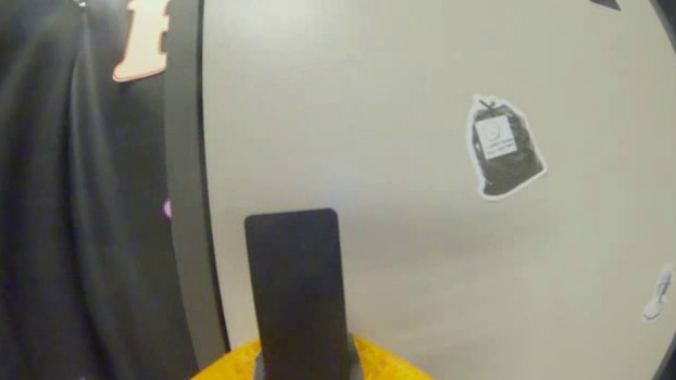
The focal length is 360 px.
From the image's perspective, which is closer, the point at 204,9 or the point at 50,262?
the point at 204,9

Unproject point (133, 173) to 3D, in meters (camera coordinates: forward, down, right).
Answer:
(0.720, -0.046, -0.467)

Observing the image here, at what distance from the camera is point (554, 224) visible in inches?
6.84

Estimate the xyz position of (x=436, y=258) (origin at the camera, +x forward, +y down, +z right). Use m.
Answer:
(0.157, 0.036, 0.046)

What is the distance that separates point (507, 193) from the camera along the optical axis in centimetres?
16.0

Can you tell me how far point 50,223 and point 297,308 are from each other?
799 millimetres

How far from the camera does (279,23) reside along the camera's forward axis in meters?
0.145

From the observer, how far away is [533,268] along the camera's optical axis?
171 mm

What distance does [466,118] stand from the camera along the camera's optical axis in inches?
6.16

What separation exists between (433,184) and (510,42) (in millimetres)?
106

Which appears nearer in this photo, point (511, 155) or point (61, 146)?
point (511, 155)

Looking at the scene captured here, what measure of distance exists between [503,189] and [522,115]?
48 millimetres

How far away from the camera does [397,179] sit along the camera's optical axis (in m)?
0.150

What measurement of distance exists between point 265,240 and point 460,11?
0.532ft

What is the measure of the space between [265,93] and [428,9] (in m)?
0.098

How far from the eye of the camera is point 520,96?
0.167m

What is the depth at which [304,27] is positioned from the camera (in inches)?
5.78

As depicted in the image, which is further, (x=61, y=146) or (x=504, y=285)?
(x=61, y=146)

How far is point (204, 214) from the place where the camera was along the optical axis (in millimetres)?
139

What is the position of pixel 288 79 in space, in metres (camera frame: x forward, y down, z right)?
(0.145, -0.054, -0.021)
